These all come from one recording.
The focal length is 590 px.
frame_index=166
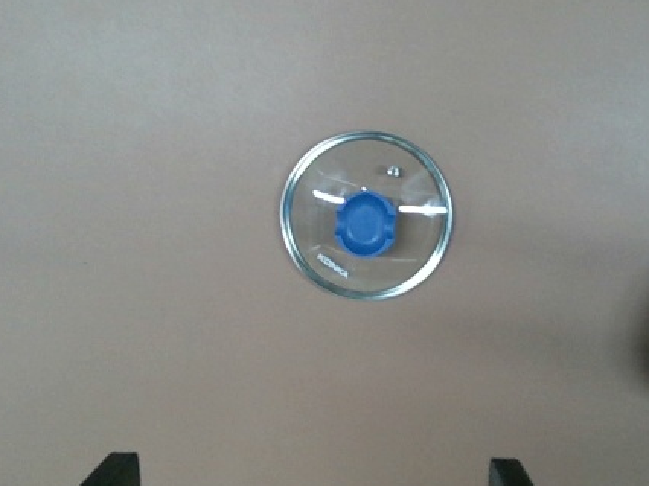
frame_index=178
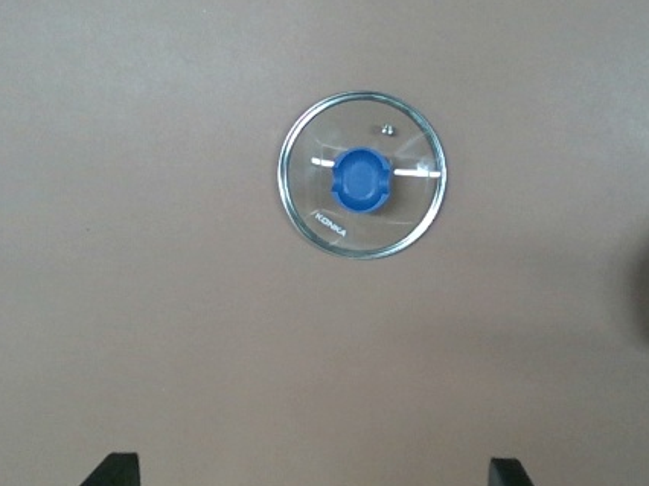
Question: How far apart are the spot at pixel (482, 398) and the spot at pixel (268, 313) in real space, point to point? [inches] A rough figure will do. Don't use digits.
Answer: Ten inches.

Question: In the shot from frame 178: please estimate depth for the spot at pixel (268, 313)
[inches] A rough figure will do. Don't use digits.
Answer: Twenty-six inches.

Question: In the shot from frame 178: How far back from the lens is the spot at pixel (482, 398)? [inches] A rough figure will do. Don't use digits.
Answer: Twenty-six inches.

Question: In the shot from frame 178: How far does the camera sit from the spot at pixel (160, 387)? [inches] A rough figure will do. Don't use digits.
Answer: Twenty-six inches.

